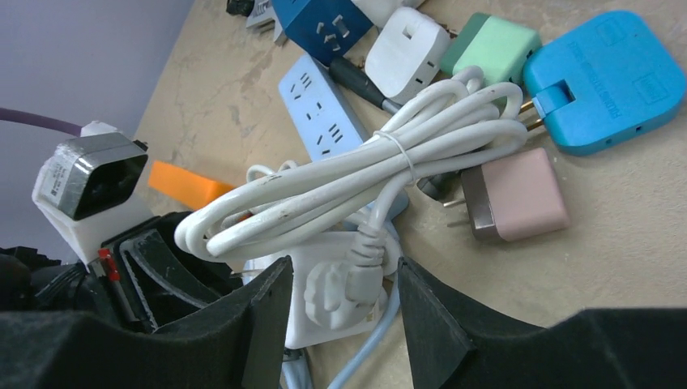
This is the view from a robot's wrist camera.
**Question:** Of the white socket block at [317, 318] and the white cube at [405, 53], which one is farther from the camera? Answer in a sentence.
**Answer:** The white cube sits farther back.

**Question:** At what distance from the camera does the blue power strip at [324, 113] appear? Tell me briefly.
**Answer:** Somewhere near 27.6cm.

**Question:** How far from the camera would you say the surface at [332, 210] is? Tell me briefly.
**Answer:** 15.8cm.

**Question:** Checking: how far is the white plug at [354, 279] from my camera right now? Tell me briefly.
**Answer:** Depth: 16.9cm.

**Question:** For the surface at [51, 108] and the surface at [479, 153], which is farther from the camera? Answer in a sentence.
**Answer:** The farther one is the surface at [51, 108].

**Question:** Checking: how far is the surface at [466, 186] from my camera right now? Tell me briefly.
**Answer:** Estimated at 19.5cm.

